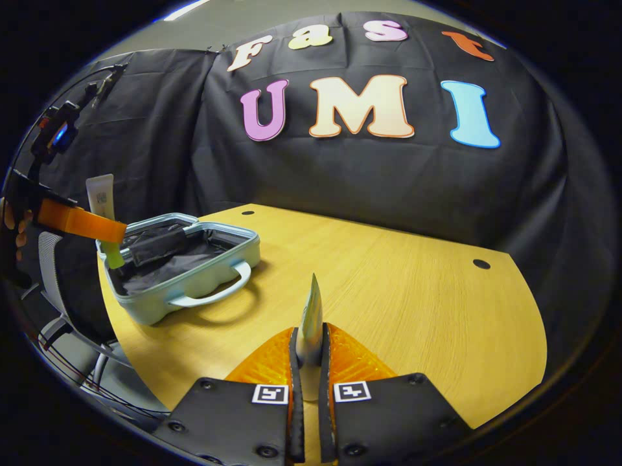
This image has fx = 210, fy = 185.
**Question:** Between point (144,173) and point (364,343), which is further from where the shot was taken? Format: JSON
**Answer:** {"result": "point (144,173)"}

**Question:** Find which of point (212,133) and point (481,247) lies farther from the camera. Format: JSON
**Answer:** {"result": "point (212,133)"}

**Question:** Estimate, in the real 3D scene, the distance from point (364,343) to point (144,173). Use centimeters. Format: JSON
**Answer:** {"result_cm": 123.3}

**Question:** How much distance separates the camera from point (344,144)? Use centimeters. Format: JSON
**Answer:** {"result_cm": 67.9}

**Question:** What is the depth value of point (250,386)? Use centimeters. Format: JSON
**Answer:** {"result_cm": 6.1}

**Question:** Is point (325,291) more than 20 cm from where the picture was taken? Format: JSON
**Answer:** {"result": true}

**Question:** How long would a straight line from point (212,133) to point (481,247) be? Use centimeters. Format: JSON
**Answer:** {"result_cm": 138.5}

